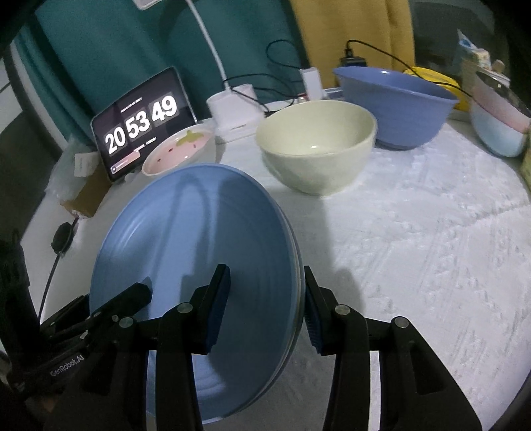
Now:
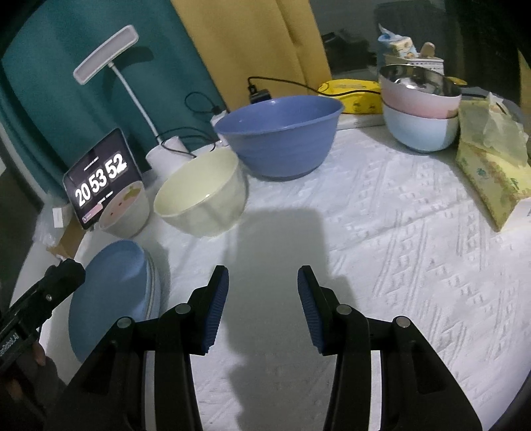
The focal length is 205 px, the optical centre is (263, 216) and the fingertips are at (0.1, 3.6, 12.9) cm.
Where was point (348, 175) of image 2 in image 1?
[448, 159]
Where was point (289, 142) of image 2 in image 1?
[420, 111]
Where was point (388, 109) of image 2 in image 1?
[480, 109]
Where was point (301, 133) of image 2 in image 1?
[430, 107]
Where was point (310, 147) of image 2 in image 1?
[429, 123]
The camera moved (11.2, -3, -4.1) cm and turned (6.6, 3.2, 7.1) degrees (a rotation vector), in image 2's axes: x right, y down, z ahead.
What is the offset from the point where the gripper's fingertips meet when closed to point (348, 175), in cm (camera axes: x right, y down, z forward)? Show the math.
In image 1: (448, 159)
Lens distortion: too large to triangulate
Estimated depth ~ 23.3 cm
Right of the camera ~ 10.6 cm
Down from the camera ~ -5.0 cm
From the fingertips = (right, down, depth) - fingertips = (10.6, -5.0, 23.3) - (0.1, 3.6, 12.9) = (10.5, -8.6, 10.4) cm
Would closing now pinch that exact spot? no
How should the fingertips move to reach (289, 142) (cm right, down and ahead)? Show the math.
In image 1: (420, 111)
Lens distortion: too large to triangulate
Estimated depth ~ 18.9 cm
Right of the camera ~ 2.5 cm
Down from the camera ~ -7.2 cm
From the fingertips = (right, down, depth) - fingertips = (2.5, -7.2, 18.9) - (0.1, 3.6, 12.9) = (2.4, -10.8, 6.0) cm
Would closing now pinch that exact spot? no
